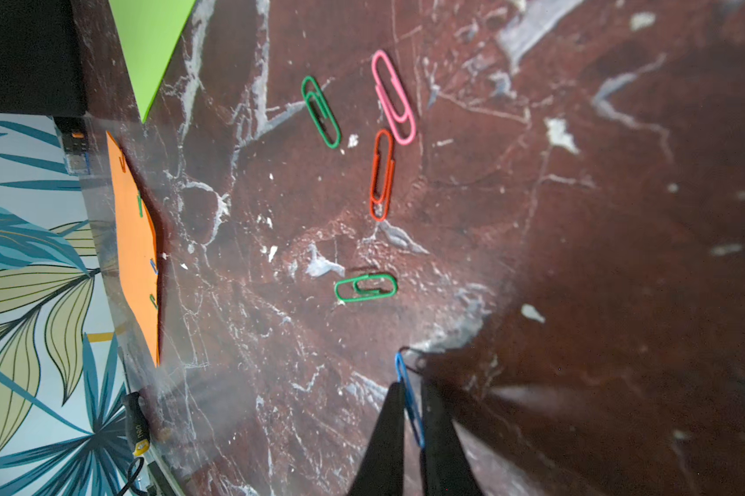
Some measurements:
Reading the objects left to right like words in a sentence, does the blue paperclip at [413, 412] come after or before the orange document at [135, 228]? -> after
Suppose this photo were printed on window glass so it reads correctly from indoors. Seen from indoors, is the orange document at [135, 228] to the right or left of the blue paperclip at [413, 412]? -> left
